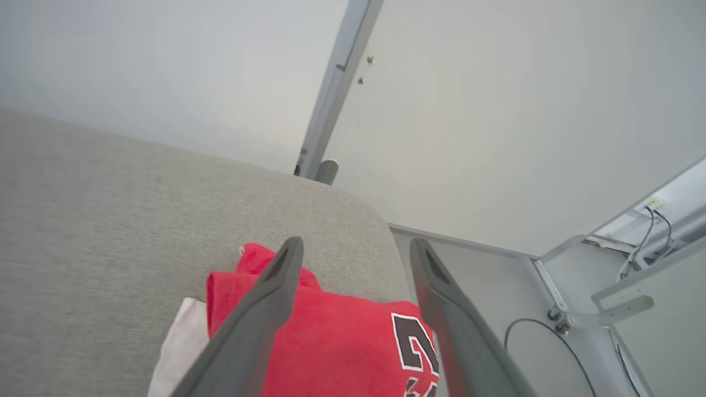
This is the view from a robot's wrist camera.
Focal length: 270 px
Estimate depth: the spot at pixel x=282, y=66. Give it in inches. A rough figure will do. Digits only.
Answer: 17
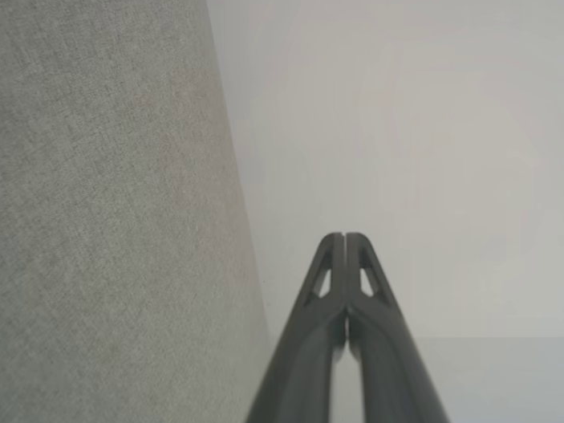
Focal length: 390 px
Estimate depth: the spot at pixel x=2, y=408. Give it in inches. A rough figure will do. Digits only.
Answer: 7
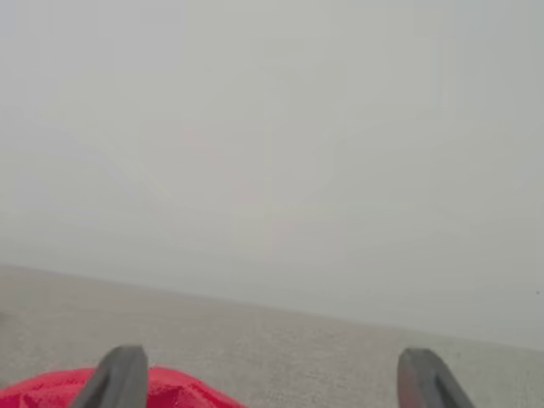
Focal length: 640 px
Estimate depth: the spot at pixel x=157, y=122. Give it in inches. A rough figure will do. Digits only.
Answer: 22
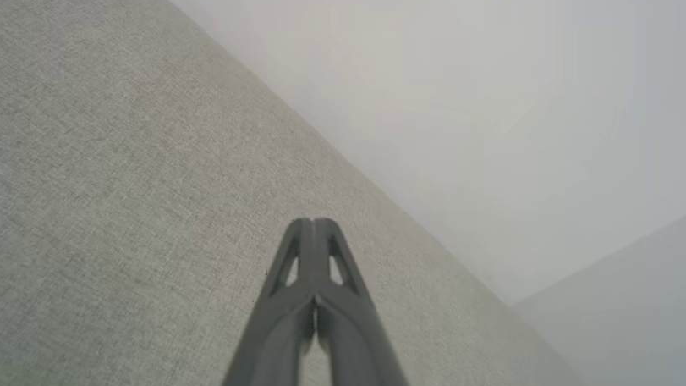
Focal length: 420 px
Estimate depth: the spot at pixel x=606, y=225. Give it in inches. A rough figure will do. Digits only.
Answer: 30
